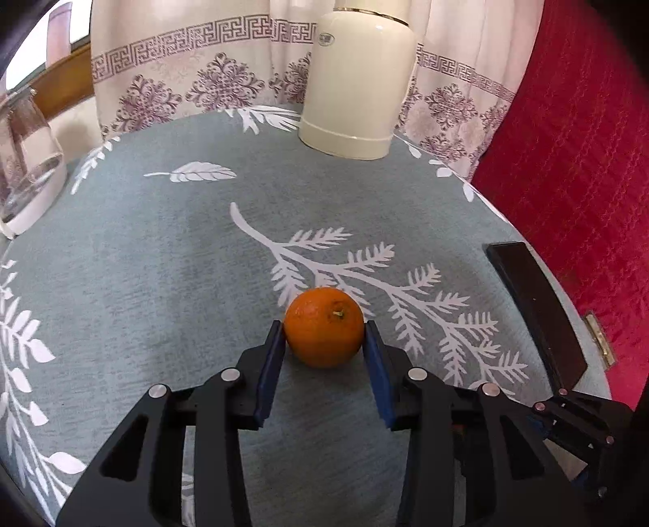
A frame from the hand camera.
Looking at the picture, what's the actual width of the orange?
[a] 1.0 inches [b] 1.4 inches [c] 0.7 inches [d] 2.1 inches
[b]

If I'm looking through this camera, how far away is the orange?
[a] 4.1 inches [b] 2.0 inches [c] 2.9 inches [d] 5.8 inches
[a]

